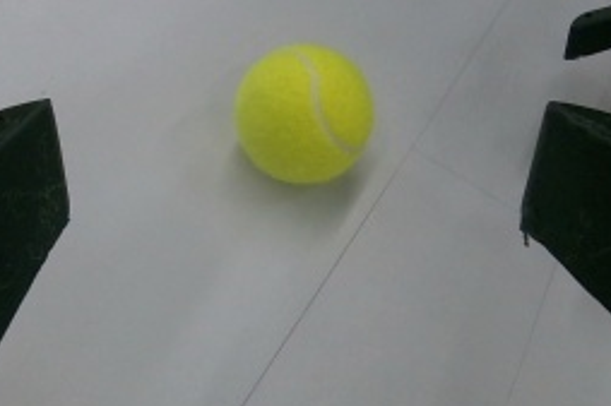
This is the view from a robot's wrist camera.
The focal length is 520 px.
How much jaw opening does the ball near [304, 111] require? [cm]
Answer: 6.2 centimetres
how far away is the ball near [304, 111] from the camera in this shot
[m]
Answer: 0.224 metres
